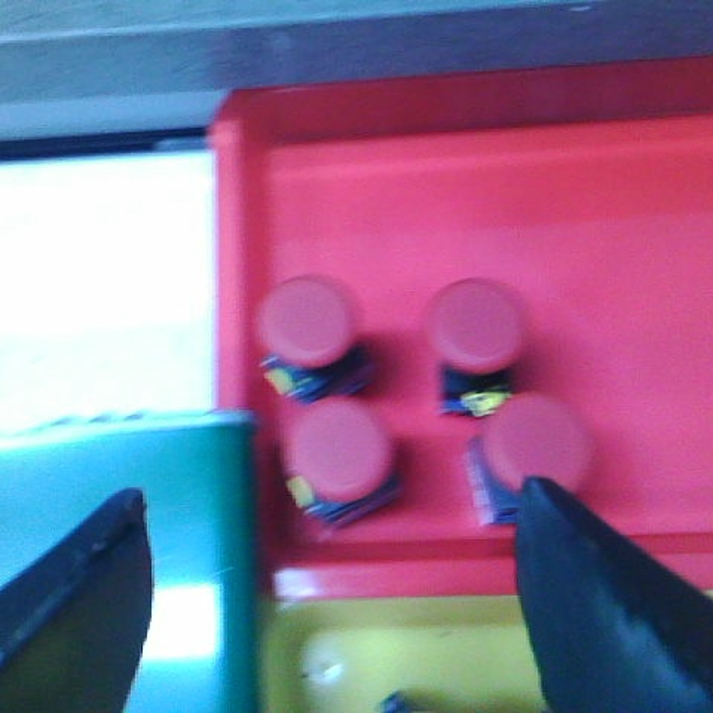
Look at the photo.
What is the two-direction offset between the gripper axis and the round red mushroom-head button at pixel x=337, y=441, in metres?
left 0.001, down 0.053
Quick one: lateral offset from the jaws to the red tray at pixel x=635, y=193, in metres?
right 0.151
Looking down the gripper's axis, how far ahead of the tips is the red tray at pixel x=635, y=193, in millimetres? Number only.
279
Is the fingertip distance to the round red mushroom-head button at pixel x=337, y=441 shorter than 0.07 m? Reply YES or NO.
NO
